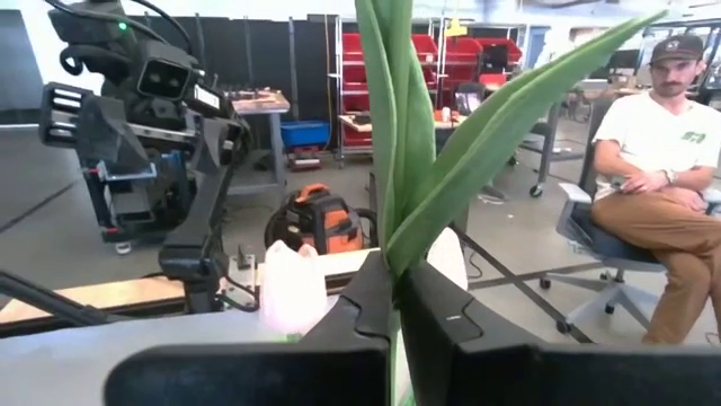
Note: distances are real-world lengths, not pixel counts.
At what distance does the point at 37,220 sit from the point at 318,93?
286.2 cm

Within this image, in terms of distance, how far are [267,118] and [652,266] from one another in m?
2.476

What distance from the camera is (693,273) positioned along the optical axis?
4.294 ft

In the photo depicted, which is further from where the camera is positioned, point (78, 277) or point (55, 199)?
point (55, 199)

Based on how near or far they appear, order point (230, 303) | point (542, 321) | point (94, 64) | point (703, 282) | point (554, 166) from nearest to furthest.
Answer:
point (94, 64) < point (230, 303) < point (703, 282) < point (542, 321) < point (554, 166)

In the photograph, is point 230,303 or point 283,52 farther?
point 283,52

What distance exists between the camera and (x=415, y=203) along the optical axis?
10.2cm

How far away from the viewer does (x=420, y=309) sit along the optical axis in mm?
76

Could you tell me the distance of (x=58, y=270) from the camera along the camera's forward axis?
2.257 meters

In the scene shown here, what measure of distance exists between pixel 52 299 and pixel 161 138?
0.355 meters

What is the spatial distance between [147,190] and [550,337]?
2.639 m

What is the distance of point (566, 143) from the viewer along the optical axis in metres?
3.682

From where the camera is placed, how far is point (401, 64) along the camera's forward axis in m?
0.095

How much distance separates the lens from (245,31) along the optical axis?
12.874 ft

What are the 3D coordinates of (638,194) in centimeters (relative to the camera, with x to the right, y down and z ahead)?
(116.4, -4.5, 151.9)

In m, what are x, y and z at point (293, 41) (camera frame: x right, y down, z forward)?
(-0.762, -1.820, 4.028)

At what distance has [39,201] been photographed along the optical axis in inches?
127.42
